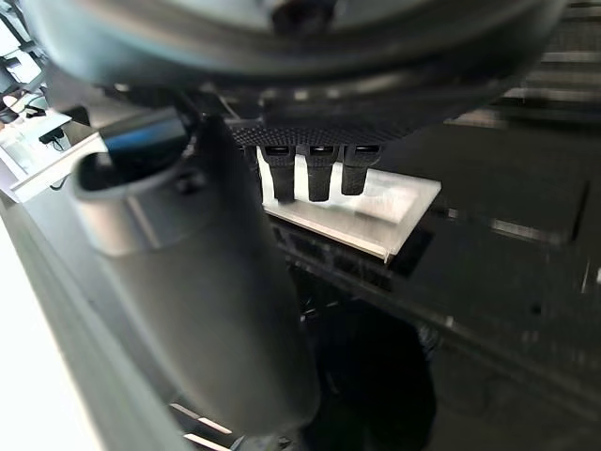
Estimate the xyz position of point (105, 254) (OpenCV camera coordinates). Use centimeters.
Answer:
(-3.0, 0.4, 4.4)

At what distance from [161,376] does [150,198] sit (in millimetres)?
110

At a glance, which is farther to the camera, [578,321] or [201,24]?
[578,321]

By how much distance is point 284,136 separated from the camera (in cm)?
7.0

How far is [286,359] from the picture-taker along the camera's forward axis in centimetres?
5.6

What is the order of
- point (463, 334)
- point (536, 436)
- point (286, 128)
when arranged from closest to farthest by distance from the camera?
point (286, 128)
point (536, 436)
point (463, 334)

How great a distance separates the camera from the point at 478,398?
0.094 m

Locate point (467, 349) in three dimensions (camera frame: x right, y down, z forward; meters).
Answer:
(0.060, 0.044, 0.104)

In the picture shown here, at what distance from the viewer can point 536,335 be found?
0.331 ft

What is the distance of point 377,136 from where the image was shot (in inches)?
2.72

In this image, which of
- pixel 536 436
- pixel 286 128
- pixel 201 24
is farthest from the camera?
pixel 536 436

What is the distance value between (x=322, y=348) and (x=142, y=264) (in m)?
0.091

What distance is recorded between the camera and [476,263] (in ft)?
0.412

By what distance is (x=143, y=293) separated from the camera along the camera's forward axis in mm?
46

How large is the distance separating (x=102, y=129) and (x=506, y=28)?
0.214 feet

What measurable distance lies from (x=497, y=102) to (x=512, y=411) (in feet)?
0.602

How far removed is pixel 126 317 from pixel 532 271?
7.60 inches

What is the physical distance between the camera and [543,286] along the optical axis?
0.111 meters

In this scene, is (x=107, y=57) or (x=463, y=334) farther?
(x=463, y=334)

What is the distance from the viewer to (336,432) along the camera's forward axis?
0.098 metres

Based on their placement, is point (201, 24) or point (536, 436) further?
point (536, 436)

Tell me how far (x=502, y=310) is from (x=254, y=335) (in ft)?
0.345

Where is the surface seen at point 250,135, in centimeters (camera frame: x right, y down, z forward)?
(-1.3, -2.3, 7.0)
